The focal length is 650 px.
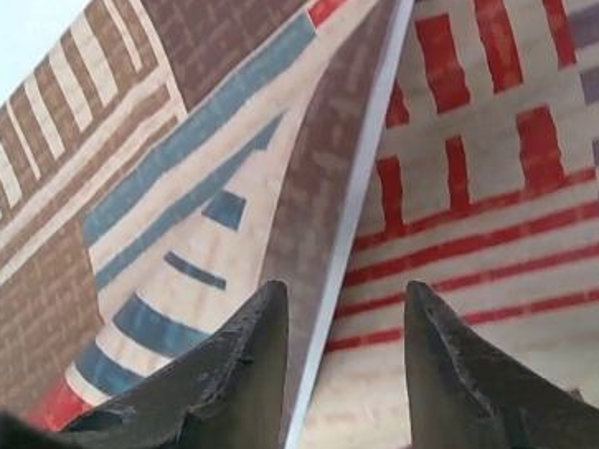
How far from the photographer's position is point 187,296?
0.615ft

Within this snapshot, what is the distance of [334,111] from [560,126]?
0.062 m

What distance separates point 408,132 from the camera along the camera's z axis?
0.200 meters

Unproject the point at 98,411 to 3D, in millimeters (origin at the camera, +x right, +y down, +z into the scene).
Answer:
(-24, 23, 80)

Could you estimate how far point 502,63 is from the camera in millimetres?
183

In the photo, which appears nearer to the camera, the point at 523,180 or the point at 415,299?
the point at 415,299

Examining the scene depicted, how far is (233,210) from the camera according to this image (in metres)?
0.183

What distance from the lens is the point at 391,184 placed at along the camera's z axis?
20.2cm

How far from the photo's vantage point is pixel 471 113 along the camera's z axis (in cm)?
18.8

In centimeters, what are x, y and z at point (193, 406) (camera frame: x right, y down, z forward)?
(-1.3, 2.2, 8.0)

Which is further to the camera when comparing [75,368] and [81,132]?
[81,132]

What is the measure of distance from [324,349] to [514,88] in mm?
97

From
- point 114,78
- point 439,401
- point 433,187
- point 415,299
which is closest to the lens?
point 439,401

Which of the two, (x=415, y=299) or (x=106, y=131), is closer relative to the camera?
(x=415, y=299)

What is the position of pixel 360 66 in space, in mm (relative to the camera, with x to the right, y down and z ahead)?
(16, -41, 165)

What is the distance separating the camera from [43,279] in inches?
12.88

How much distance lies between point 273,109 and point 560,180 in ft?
0.361

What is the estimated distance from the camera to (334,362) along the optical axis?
20.1 centimetres

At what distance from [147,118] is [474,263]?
16.6 cm

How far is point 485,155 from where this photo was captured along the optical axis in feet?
0.601

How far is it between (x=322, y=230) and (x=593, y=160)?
74mm

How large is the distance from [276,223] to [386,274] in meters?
0.042

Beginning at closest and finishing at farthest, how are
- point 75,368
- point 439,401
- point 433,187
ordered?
point 439,401 → point 433,187 → point 75,368
